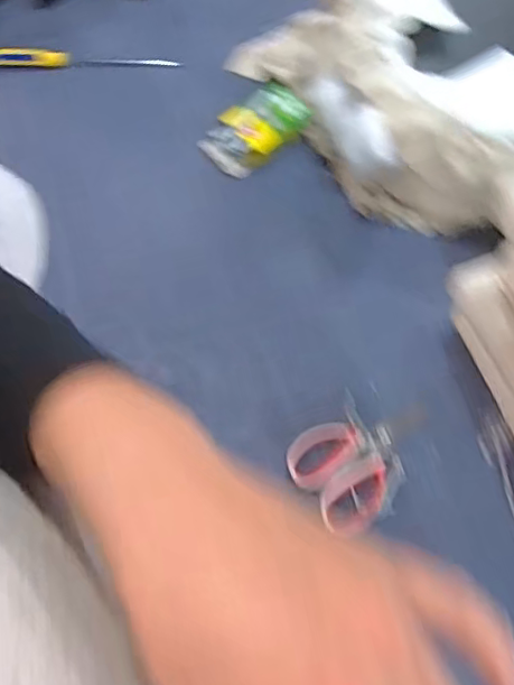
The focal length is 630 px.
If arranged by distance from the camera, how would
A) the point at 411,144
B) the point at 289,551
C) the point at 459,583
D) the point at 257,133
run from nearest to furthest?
the point at 289,551 < the point at 459,583 < the point at 411,144 < the point at 257,133

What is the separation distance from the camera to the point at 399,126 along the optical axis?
77.2 cm

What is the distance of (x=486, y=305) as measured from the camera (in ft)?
2.432

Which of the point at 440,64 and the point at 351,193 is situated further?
the point at 351,193

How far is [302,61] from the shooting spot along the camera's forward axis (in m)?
0.906

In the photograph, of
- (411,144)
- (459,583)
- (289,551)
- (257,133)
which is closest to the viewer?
(289,551)

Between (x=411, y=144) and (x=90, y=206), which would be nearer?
(x=411, y=144)

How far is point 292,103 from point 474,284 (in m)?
0.383

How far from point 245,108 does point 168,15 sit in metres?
0.253

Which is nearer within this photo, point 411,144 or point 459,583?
point 459,583

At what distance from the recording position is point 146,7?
0.979 m

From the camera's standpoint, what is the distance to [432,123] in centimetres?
75.8

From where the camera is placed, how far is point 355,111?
790mm

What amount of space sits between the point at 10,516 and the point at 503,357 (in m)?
0.600

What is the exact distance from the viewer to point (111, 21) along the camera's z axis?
97.7cm

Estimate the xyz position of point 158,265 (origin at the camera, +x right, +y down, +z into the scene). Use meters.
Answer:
(-0.151, -0.124, 0.950)

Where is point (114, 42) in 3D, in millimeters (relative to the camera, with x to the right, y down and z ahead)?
(-236, -505, 964)

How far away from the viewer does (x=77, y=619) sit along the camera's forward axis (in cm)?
26.8

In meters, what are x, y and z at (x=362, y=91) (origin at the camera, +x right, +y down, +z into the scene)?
(0.136, -0.323, 0.772)

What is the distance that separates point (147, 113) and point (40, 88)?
0.187 m

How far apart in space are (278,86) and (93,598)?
0.809 metres

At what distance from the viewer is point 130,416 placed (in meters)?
0.268

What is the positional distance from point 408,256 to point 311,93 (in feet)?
0.873
